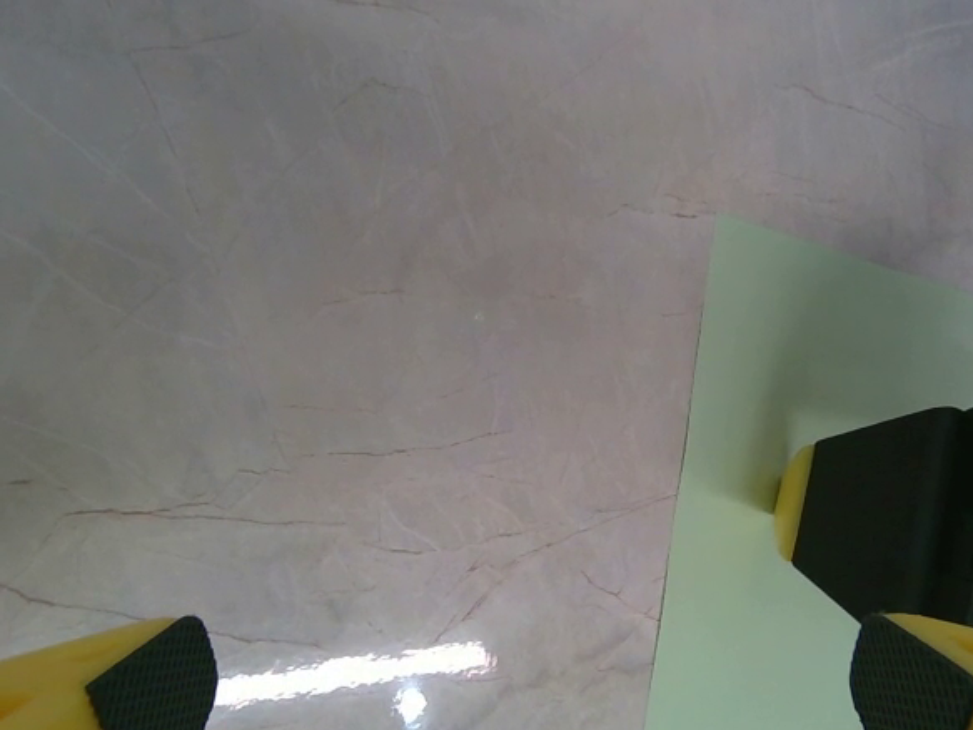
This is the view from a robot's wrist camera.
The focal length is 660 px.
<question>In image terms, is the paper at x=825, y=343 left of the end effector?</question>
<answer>No</answer>
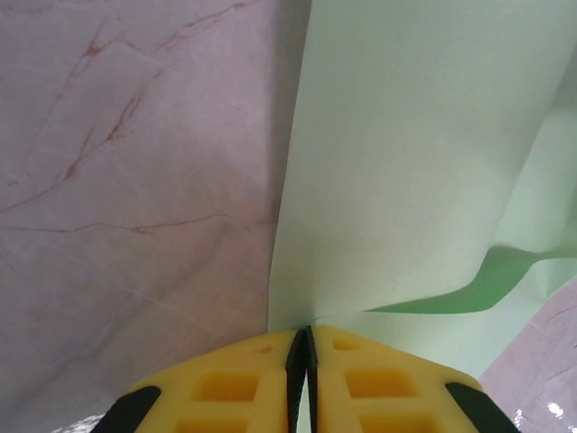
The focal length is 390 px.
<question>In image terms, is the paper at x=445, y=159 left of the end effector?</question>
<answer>No</answer>
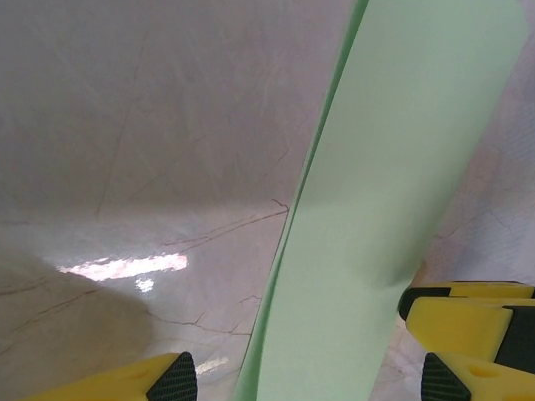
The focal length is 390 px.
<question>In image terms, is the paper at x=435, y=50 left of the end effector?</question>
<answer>No</answer>
